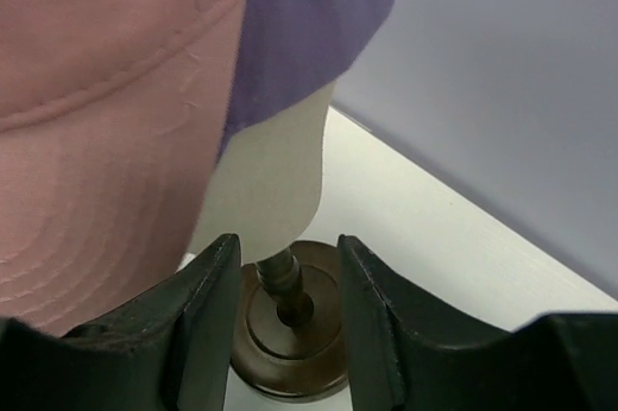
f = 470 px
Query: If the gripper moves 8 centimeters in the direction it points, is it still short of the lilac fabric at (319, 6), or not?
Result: No
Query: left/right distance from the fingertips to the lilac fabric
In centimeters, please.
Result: 1.2 centimeters to the right
